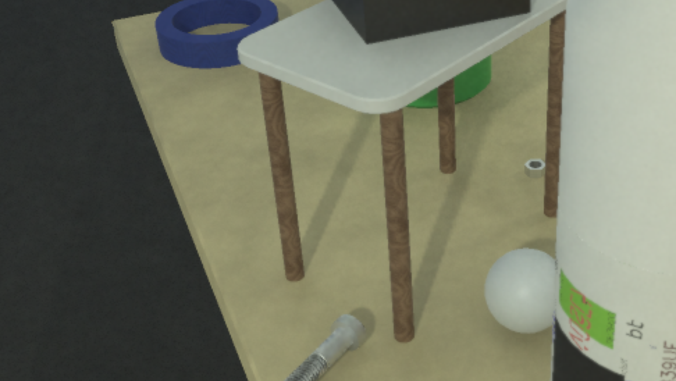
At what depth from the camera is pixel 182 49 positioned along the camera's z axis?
832mm

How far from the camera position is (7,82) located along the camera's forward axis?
8.519ft

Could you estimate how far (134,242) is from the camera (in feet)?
6.478

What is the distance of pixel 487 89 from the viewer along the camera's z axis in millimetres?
769

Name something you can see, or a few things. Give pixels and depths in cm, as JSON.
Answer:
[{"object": "ball", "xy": [522, 291], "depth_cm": 51.1}, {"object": "bolt", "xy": [320, 360], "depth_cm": 51.6}]

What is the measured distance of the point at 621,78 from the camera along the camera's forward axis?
0.992 ft

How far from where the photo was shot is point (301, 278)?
23.37 inches

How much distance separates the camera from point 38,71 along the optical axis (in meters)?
2.638

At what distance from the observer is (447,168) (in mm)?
673
